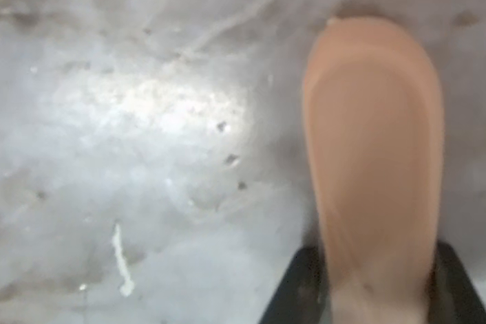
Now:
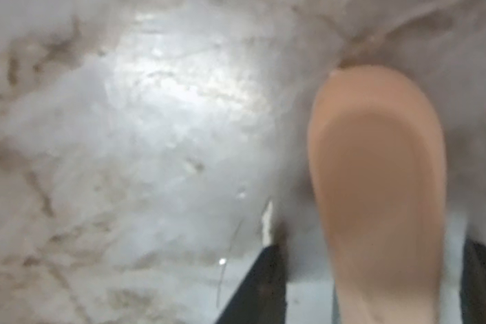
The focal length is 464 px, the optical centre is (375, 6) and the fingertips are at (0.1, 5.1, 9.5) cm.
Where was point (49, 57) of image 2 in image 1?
out of view
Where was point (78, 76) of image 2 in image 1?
out of view
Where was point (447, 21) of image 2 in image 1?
[251, 34]
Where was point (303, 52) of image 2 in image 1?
[118, 74]
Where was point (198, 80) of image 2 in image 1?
[22, 109]
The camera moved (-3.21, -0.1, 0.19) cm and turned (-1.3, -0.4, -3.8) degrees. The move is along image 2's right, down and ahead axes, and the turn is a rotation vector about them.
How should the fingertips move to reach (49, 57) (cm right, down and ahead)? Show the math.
Same point in image 1: out of view, so can't triangulate
Depth by eye ≈ 8.1 cm
Right of the camera = (x - centre x) * depth / focal length = (49 - 375) * 8.1 / 464 = -5.7 cm
Down from the camera = (y - centre y) * depth / focal length = (57 - 6) * 8.1 / 464 = 0.9 cm
From the fingertips = (right, down, depth) - fingertips = (-5.7, 0.9, 8.1) - (0.1, 5.1, 9.5) = (-5.8, -4.2, -1.4) cm
Between the fingers? no
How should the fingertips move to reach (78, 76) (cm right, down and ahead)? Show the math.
Same point in image 1: out of view, so can't triangulate
Depth by eye ≈ 8.2 cm
Right of the camera = (x - centre x) * depth / focal length = (78 - 375) * 8.2 / 464 = -5.2 cm
Down from the camera = (y - centre y) * depth / focal length = (76 - 6) * 8.2 / 464 = 1.2 cm
From the fingertips = (right, down, depth) - fingertips = (-5.2, 1.2, 8.2) - (0.1, 5.1, 9.5) = (-5.3, -3.9, -1.3) cm
Between the fingers? no
